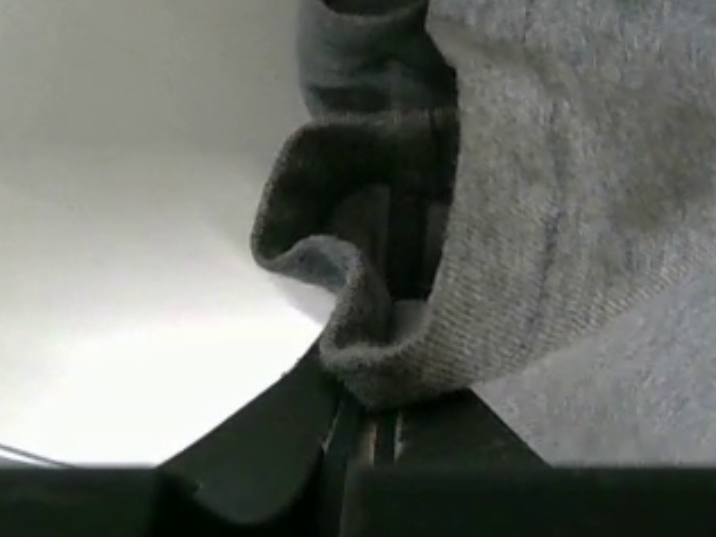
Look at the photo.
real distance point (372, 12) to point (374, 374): 2.7 inches
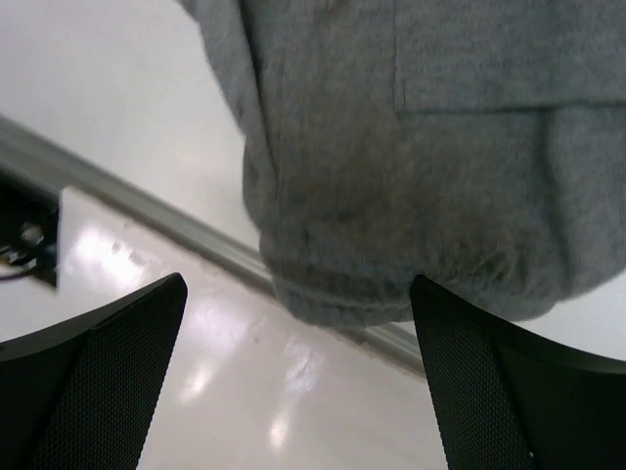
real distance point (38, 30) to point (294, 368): 11.9 inches
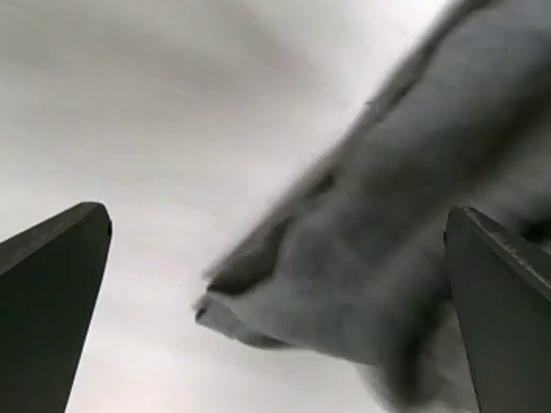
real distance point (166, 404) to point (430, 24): 10.3 inches
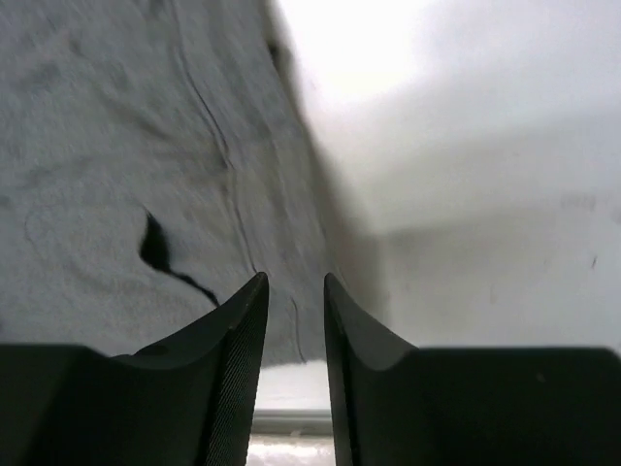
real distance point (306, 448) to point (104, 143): 11.4 inches
